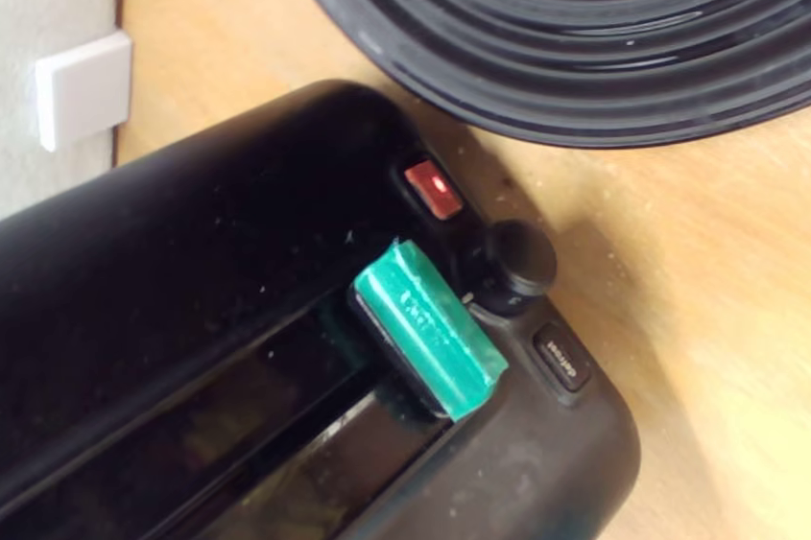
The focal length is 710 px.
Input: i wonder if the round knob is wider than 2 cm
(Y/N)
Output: Y
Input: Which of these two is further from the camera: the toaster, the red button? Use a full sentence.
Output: Comparing how far the toaster and the red button are from the camera, the farther is the red button.
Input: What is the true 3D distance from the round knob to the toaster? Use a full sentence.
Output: In the real scene, the round knob and the toaster are separated by 15.1 cm, point to point.
